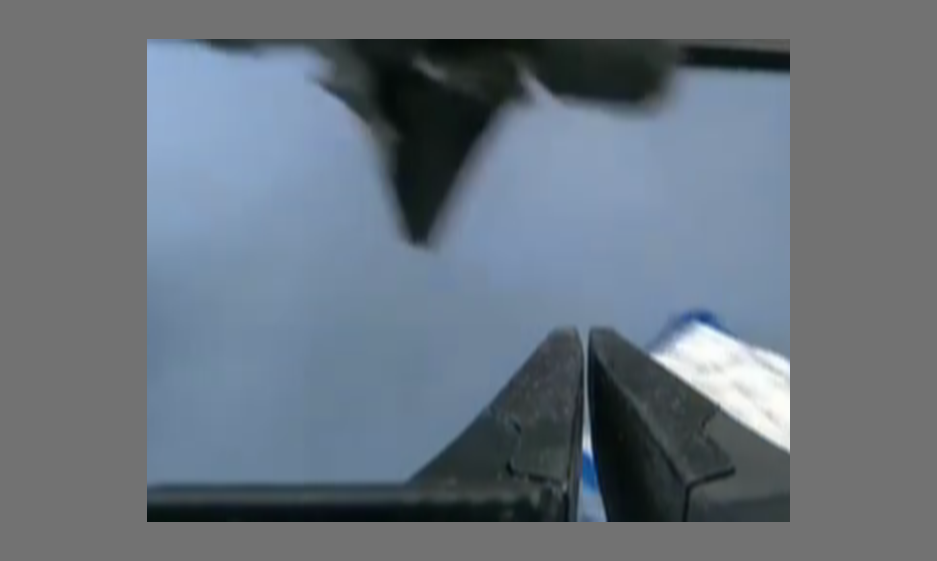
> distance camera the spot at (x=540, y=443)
0.066 m.
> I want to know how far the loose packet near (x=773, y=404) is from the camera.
0.249 m.
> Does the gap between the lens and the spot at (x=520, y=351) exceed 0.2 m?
Yes.
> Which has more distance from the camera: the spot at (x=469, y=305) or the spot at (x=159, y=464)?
The spot at (x=469, y=305).
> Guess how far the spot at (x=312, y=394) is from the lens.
0.300 m.
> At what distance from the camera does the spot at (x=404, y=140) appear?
0.247 m.
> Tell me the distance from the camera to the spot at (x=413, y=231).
0.271 m.
